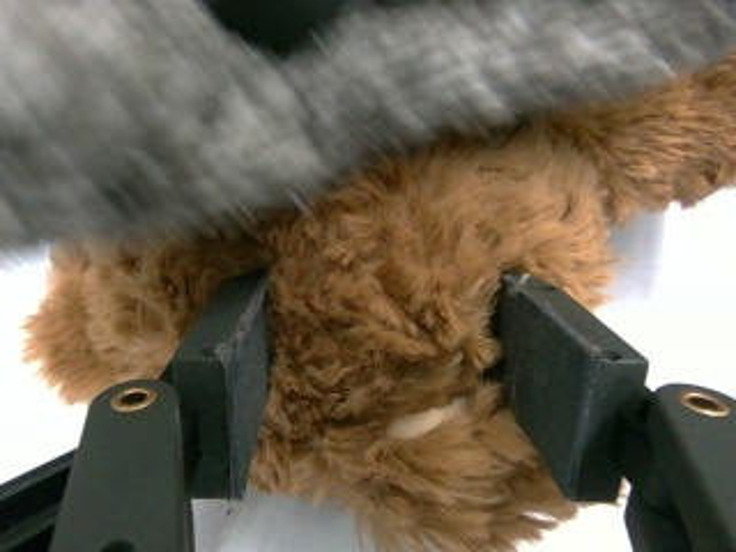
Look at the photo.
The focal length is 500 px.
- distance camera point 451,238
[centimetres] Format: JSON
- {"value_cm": 8.9}
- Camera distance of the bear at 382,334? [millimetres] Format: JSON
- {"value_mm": 85}
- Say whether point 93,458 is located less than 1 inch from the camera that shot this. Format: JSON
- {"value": false}
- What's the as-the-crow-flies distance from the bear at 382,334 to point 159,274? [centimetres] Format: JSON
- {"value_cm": 4.1}
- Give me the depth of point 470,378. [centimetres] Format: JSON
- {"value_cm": 8.9}
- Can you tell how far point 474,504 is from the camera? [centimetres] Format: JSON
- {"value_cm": 8.8}
